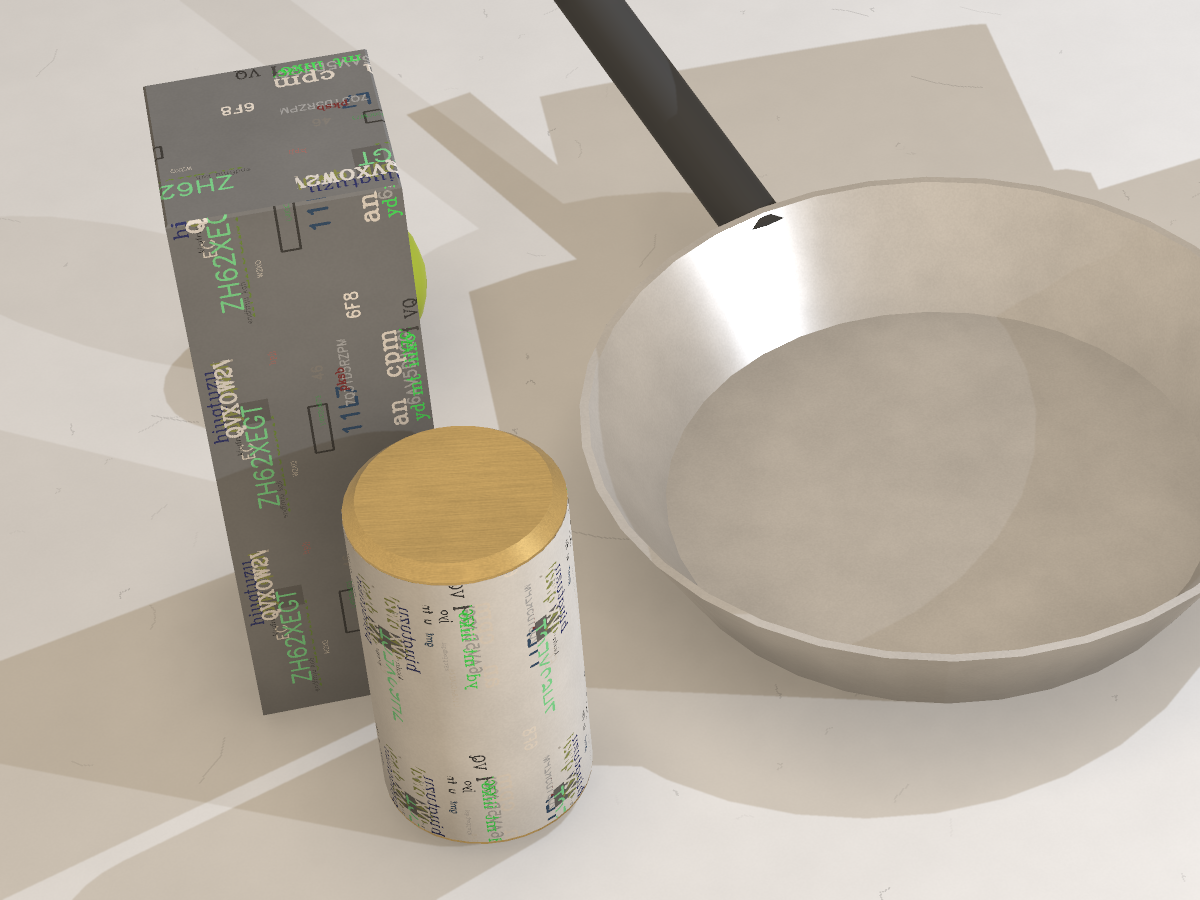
Based on this photo, what's the distance between the pan seen at (901, 415) and the box seen at (292, 336)? Answer: roughly 10.6 in
What's the camera's distance to the pan seen at (901, 415)? Answer: roughly 42.6 in
Judge whether the spot at (563, 3) lies more than 30 in away from the camera. Reply YES or NO. Answer: YES
Can you tell me which is farther away, the box seen at (292, 336) or the spot at (44, 278)? Answer: the spot at (44, 278)
